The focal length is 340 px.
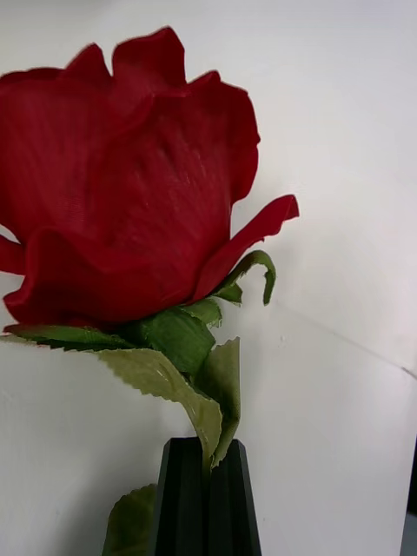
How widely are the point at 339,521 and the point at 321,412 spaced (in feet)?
0.129

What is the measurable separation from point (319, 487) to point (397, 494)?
0.121 ft

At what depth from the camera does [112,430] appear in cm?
11.0

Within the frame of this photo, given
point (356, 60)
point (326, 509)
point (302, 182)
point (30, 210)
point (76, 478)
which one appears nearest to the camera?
point (30, 210)

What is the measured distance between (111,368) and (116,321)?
21 mm

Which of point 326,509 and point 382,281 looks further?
point 382,281

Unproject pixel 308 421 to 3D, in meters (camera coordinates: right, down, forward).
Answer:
(0.040, 0.056, 0.132)

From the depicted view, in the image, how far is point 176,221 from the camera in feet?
0.279

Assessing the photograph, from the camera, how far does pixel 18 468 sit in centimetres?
10.0

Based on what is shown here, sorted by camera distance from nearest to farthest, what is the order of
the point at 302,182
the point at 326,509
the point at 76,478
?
1. the point at 76,478
2. the point at 326,509
3. the point at 302,182

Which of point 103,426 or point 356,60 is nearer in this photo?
point 103,426

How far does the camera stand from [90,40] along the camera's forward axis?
0.465 ft

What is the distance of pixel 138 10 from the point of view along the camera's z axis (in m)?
0.154

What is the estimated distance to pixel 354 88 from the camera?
0.187 m

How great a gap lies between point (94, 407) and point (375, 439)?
113 mm

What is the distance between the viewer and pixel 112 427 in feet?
0.361

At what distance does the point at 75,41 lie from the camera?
0.140 meters

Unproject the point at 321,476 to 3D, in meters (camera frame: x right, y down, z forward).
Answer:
(0.044, 0.075, 0.128)

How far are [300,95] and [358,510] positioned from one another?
18.8 centimetres

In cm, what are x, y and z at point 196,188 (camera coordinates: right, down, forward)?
(-0.2, -2.3, 8.6)

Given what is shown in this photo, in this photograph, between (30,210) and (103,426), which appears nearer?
(30,210)

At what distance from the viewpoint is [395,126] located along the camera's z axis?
0.189 metres

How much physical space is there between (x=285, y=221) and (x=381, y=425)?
3.75 inches
